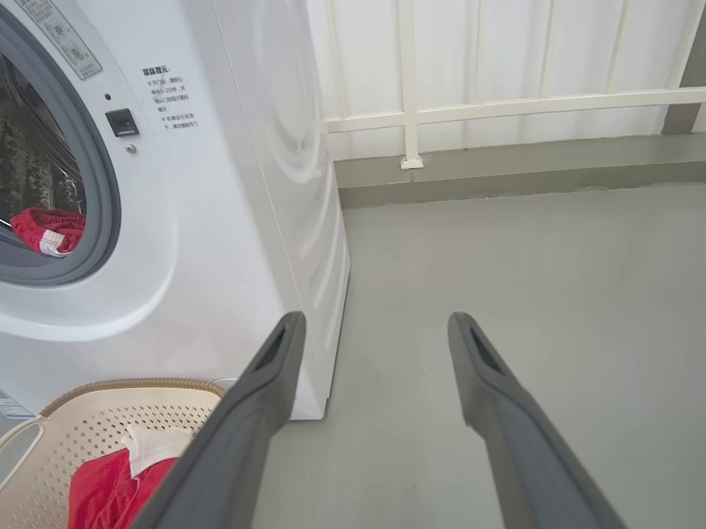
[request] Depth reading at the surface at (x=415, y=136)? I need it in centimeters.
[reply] 122.5 cm
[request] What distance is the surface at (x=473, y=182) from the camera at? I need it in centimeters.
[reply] 115.9 cm
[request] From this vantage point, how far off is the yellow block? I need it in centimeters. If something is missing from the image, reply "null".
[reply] null
